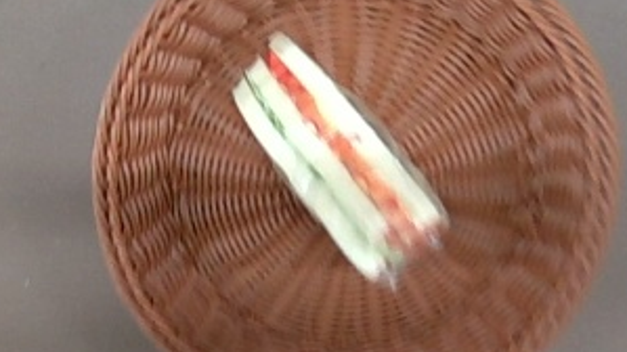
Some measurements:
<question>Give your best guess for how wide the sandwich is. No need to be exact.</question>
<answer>Approximately 54mm</answer>
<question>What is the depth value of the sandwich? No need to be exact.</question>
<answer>Approximately 409mm</answer>
